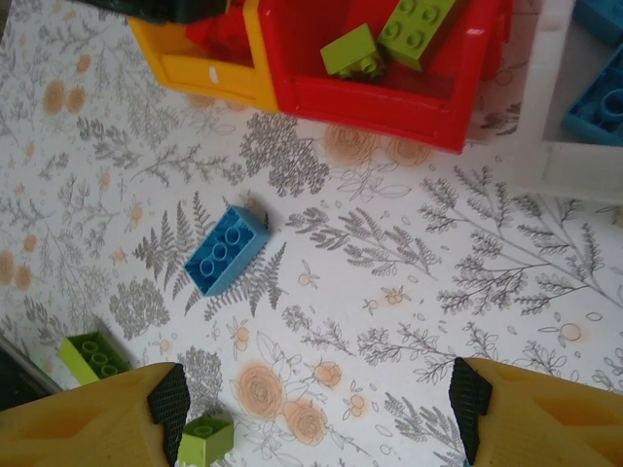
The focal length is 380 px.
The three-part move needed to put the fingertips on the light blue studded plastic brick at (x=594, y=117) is 140 mm right, 45 mm up and 124 mm forward.
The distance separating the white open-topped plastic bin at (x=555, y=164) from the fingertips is 152 mm.
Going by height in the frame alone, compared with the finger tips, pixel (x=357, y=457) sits lower.
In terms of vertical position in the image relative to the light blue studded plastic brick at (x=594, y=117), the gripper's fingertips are further down.
